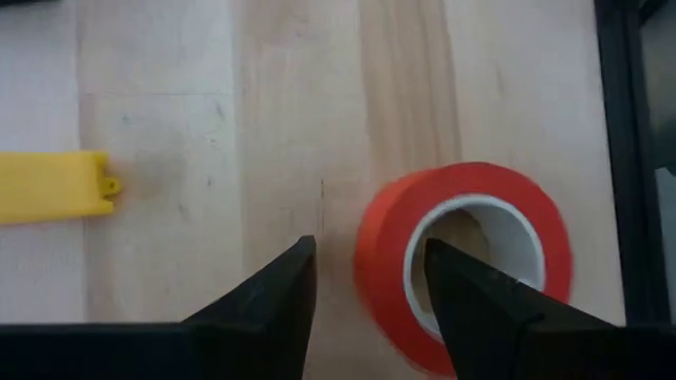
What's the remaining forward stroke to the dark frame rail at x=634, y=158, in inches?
1.5
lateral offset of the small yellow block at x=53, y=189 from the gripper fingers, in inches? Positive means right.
-3.4
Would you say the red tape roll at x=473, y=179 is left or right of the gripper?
right
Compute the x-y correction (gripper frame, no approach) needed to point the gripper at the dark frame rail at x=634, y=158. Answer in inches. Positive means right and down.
(4.3, -0.8)
